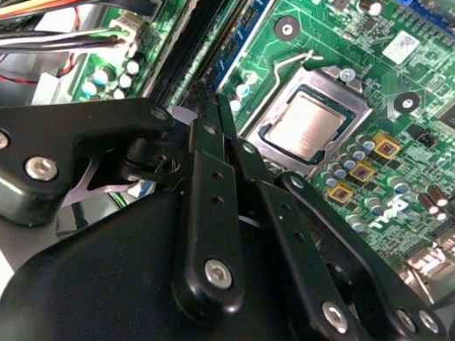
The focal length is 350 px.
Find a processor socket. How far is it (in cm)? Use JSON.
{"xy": [308, 124], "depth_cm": 18.1}
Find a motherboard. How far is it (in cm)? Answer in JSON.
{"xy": [326, 33], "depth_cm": 16.3}
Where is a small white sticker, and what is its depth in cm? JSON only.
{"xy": [405, 43], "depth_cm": 16.1}
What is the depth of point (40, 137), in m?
0.082
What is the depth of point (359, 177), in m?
0.192
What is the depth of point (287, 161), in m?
0.195
